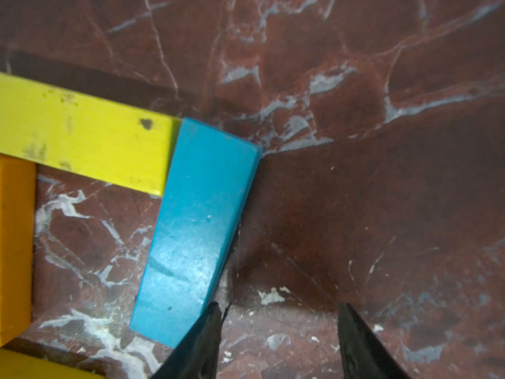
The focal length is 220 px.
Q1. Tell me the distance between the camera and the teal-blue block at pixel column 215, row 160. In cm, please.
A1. 7.9

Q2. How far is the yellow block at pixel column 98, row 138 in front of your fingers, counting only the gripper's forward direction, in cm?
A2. 1.8

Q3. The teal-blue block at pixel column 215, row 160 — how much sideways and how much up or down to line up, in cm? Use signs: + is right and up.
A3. -2.3, +6.1

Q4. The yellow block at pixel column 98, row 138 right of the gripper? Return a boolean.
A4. False

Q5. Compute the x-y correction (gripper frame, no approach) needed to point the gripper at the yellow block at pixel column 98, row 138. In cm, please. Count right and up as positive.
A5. -6.8, +6.7

